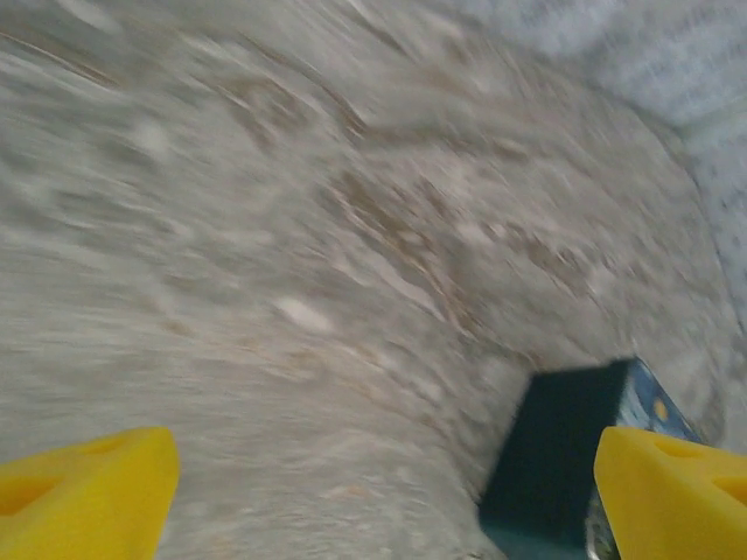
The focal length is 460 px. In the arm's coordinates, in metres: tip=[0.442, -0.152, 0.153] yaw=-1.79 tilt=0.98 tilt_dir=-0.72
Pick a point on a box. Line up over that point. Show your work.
Box: at (560, 445)
Going straight down, the gripper lands at: (202, 454)
Gap right in the image ≈ 0.195 m
Gap up in the image ≈ 0.007 m
Image right, in the arm's axes = (cos(yaw), sin(yaw)) = (cos(-1.79), sin(-1.79)) = (-0.217, -0.976)
Image up, in the arm's axes = (-sin(yaw), cos(yaw)) = (0.976, -0.217)
Move = gap right · image right + gap up · image up = 0.195 · (-0.217, -0.976) + 0.007 · (0.976, -0.217) = (-0.035, -0.192) m
Target = tip + move = (0.442, -0.152) + (-0.035, -0.192) = (0.407, -0.344) m
Length of the move = √((-0.035)² + (-0.192)²) = 0.195 m
Lined up before the move (within 0.02 m)? 0.195 ≥ 0.02, so no
